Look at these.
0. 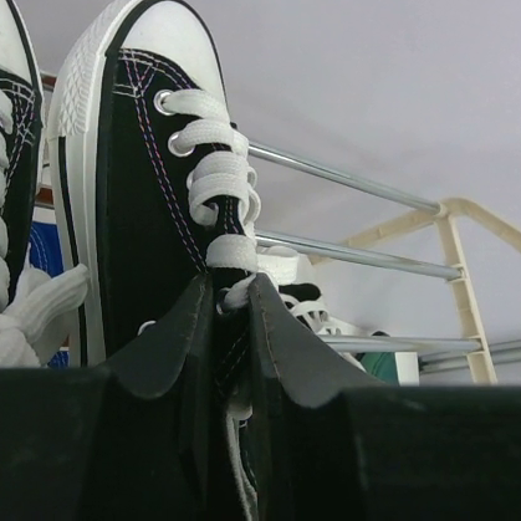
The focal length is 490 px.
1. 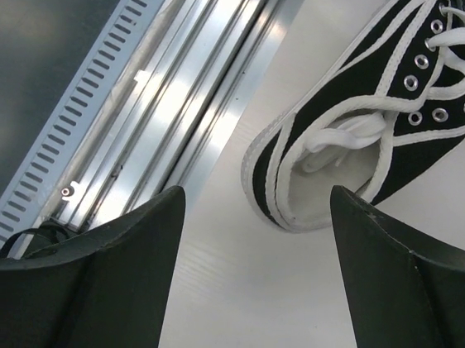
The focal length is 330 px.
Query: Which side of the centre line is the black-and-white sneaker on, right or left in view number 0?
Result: left
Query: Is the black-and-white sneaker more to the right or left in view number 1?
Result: right
